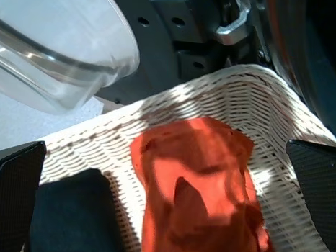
1. How far is the red cloth at pixel 201,218 from me, looking through this camera? No need to be exact. Reply in plain English.
The red cloth at pixel 201,218 sits about 226mm away.
2. How far is the spot at pixel 143,103 from me, looking through this camera? No need to be exact. Reply in plain English.
The spot at pixel 143,103 sits about 244mm away.
3. How far is the spot at pixel 158,178 from me, looking through this camera? No need to be exact. Reply in plain English.
The spot at pixel 158,178 sits about 246mm away.
4. How far is the spot at pixel 153,100 from me, looking through this camera? No need to be exact. Reply in plain English.
The spot at pixel 153,100 sits about 244mm away.
5. How far is the spot at pixel 186,212 from me, looking through this camera? No need to be exact. Reply in plain English.
The spot at pixel 186,212 sits about 229mm away.
